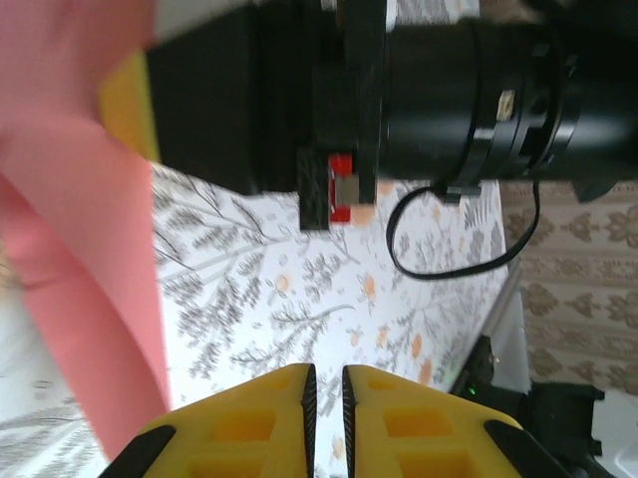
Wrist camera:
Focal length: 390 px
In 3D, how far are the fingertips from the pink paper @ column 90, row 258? 10.7 cm.
